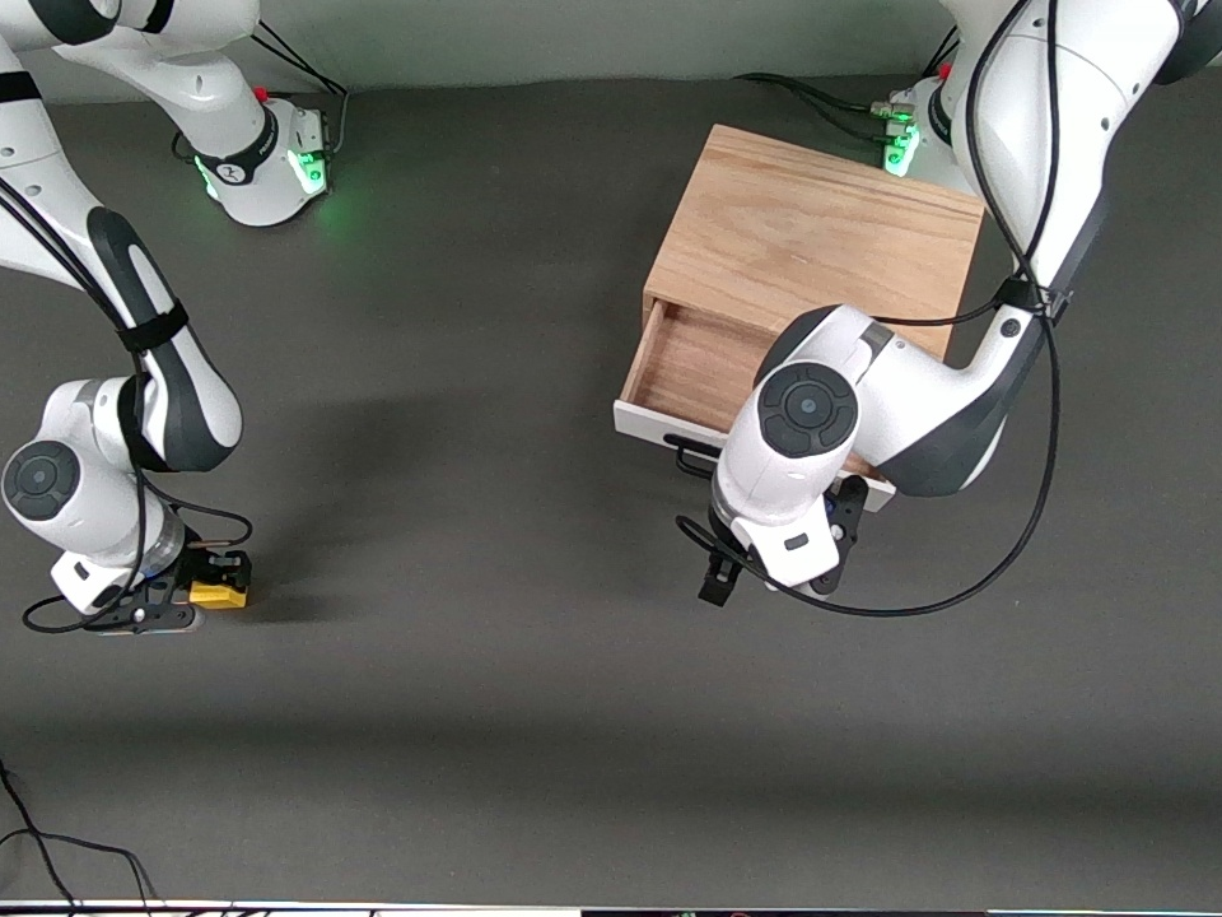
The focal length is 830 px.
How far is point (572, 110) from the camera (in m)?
1.308
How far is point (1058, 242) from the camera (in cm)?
58.1
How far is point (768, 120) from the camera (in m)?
1.298
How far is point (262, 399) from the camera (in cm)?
116.8
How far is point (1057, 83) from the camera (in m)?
0.556
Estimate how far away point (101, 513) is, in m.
0.745
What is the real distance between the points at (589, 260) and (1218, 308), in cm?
87.9
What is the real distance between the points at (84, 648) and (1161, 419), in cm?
142.5
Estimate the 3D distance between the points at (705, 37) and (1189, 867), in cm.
124.7
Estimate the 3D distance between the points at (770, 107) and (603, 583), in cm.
80.1
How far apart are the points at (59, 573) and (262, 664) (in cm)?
27.5
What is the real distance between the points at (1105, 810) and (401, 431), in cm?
96.8
